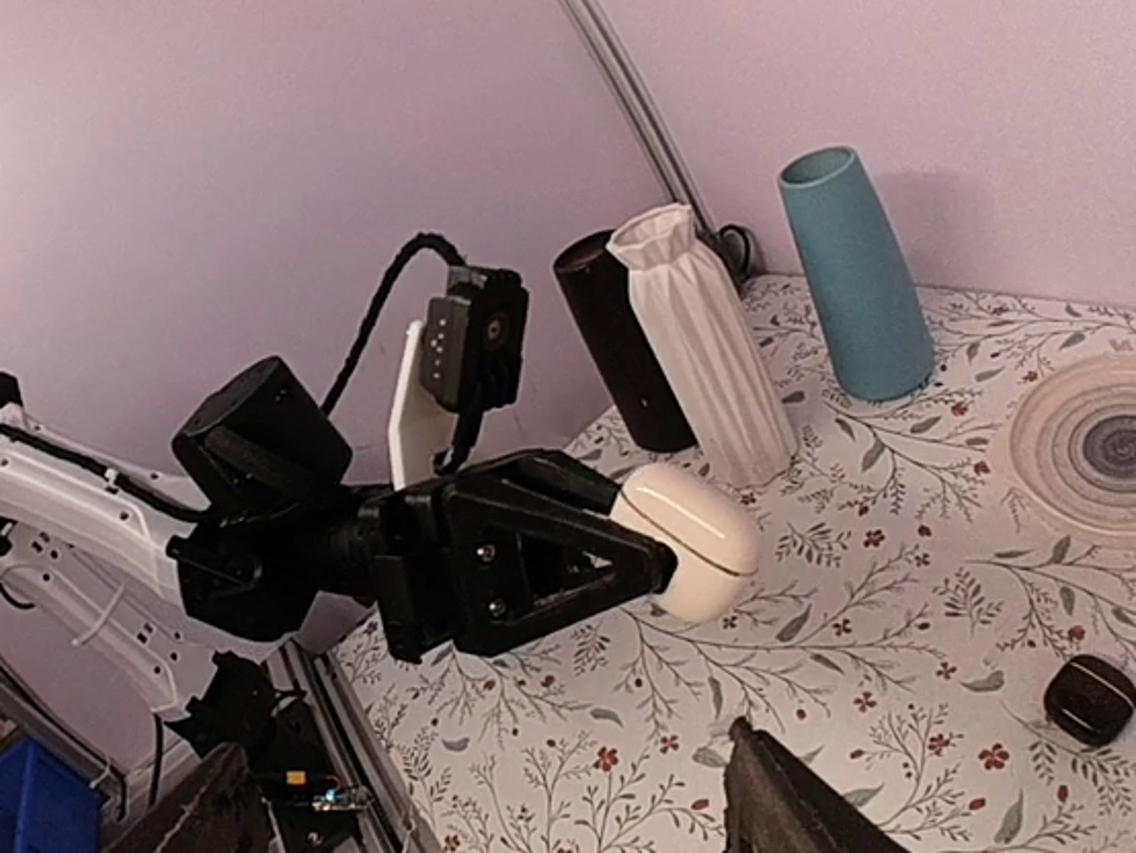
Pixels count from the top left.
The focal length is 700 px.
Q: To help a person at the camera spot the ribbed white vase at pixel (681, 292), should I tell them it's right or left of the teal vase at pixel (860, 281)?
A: left
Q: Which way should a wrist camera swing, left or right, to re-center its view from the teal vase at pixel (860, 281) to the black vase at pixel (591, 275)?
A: left
